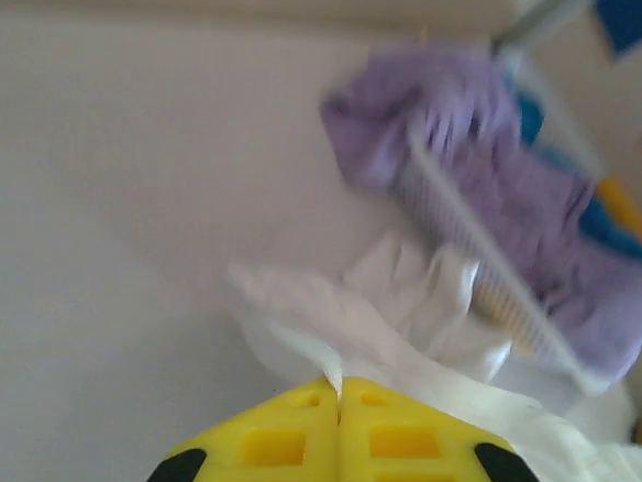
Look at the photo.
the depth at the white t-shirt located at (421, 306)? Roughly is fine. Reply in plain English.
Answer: The z-distance from the camera to the white t-shirt located at (421, 306) is 489 mm.
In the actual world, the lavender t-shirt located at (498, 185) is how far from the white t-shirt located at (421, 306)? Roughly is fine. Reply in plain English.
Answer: The lavender t-shirt located at (498, 185) and the white t-shirt located at (421, 306) are 173 mm apart.
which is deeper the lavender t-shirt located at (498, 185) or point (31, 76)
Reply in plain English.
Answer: Of the lavender t-shirt located at (498, 185) and point (31, 76), the one with the larger depth is the lavender t-shirt located at (498, 185).
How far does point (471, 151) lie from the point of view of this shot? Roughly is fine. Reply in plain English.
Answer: Looking through the camera, point (471, 151) is about 495 mm away.
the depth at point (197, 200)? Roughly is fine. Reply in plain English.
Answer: The distance between the camera and point (197, 200) comes out to 406 mm.
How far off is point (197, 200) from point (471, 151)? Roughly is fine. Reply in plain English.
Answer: The distance from point (471, 151) to point (197, 200) is 310 mm.
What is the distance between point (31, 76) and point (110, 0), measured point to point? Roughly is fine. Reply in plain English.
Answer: A straight line from point (31, 76) to point (110, 0) would be 109 mm long.
